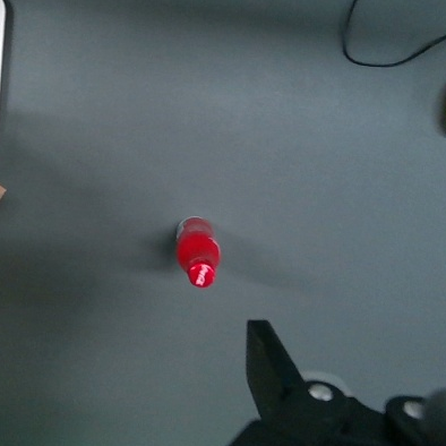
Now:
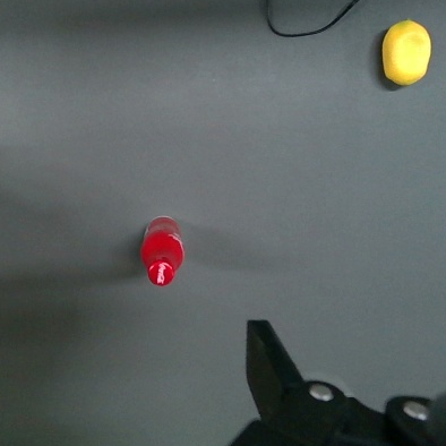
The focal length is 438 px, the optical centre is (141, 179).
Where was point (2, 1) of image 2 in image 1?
out of view
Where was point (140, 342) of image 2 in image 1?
[149, 335]
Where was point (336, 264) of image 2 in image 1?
[358, 297]
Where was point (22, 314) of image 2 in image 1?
[38, 285]
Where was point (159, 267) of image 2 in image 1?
[200, 269]
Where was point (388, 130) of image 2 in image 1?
[439, 177]
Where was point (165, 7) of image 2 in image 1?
[244, 10]
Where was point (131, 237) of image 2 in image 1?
[163, 231]
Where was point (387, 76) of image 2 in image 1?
out of view
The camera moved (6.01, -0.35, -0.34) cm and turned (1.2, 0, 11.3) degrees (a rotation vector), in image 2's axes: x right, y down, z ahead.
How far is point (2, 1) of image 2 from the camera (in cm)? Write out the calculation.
In image 1: out of view, so can't triangulate
Depth by eye: about 61.0 cm
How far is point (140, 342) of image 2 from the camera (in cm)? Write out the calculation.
In image 1: (149, 335)
Lens distortion: small
Corrected for the turn = (149, 335) rotated by (-1.2, 0, -11.3) degrees = (181, 341)
Shift in x = 181 - 140 = 41 px
Pixels from centre = 181 - 141 = 40 px
Depth = (focal length * move right - pixels from centre * move ahead) / shift = (438 * 6.01 - 40 * (-0.34)) / 41 = (2632.38 - (-13.6)) / 41 = 2645.98 / 41 = 64.5 cm
